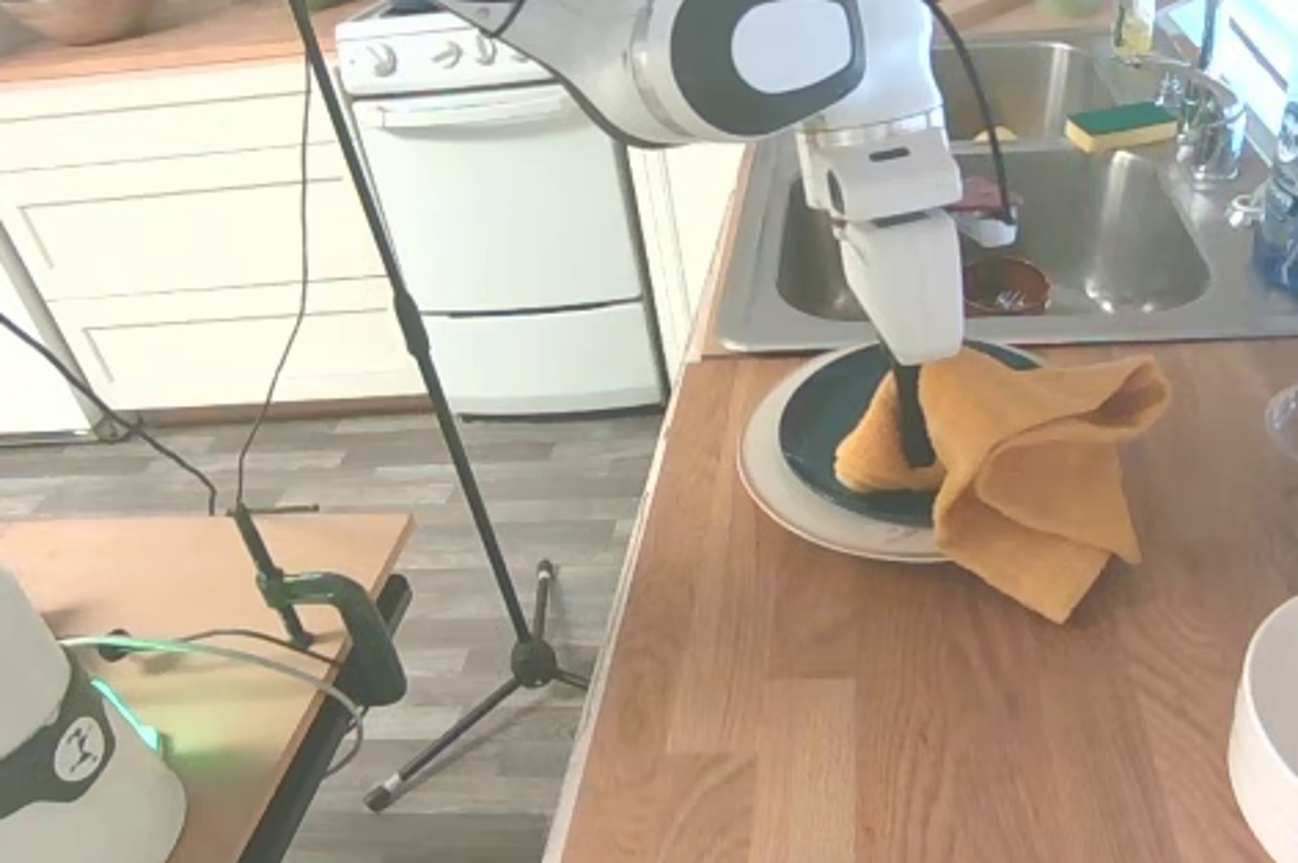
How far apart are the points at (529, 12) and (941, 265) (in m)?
0.27
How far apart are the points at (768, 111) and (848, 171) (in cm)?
6.5
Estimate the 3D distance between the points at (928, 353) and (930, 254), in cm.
5.3
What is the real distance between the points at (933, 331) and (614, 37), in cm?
23.7
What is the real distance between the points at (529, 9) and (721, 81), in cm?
13.7
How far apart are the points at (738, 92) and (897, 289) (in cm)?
13.1
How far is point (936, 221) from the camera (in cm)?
57.1
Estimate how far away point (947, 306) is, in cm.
56.9
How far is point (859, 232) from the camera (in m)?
0.58
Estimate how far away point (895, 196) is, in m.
0.56
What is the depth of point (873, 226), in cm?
57.7
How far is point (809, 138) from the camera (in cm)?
61.7
